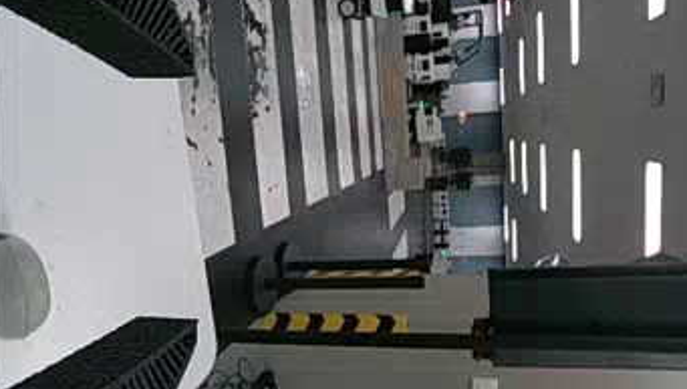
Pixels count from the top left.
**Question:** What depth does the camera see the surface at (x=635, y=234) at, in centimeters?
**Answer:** About 393.3 centimeters

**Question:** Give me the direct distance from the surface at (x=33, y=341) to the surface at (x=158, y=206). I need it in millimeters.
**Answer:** About 185 millimeters

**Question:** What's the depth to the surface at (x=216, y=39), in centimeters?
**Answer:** About 207.0 centimeters

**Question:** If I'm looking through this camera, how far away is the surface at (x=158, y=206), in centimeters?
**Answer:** About 50.3 centimeters

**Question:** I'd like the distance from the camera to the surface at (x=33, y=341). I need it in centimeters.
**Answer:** About 35.4 centimeters

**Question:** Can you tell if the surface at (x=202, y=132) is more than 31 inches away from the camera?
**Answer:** Yep

